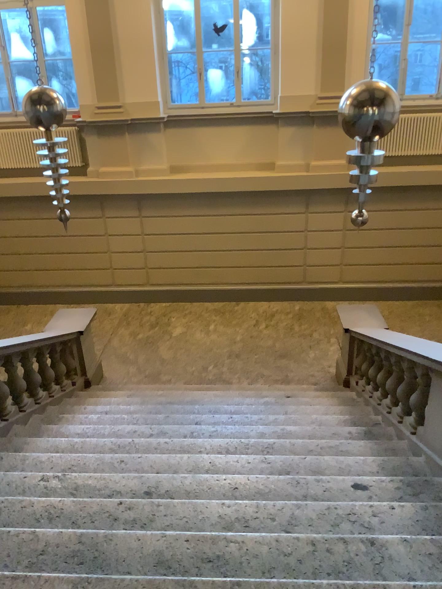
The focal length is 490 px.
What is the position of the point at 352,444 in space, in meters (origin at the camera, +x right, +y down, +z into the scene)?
(0.98, 1.16, 3.62)

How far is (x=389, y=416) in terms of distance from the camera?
13.9 feet

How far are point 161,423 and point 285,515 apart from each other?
1.94 metres

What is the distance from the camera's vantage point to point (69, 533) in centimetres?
233

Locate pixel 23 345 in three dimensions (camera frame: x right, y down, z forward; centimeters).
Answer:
(-175, 51, 434)

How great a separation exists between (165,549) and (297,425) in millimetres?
2102

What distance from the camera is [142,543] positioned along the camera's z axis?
225cm

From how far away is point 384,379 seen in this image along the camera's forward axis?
4.27 meters

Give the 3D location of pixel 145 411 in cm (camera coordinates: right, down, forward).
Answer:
(-71, 117, 460)

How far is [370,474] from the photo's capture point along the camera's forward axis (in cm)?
305

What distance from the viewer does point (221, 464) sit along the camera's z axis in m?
3.19

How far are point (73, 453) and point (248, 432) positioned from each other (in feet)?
4.43

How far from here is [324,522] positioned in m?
2.42

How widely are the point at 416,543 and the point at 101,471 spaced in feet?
6.21

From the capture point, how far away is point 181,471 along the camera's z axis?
121 inches

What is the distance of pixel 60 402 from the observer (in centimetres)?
489
